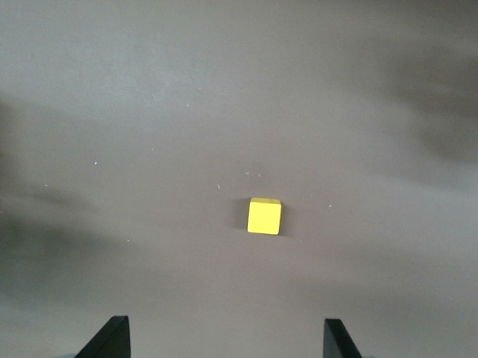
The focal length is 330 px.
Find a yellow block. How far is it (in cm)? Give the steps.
Position in the image: (263, 217)
Endpoints: (249, 214), (280, 217)
Size in the image = √((280 − 249)² + (217 − 214)²) = 31 px
True size ≈ 4.8 cm
Depth = focal length × true size / size in the image = 330 × 4.8 / 31 = 51.1 cm
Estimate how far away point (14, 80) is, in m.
0.558
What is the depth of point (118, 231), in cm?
59.4
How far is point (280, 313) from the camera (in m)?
0.603
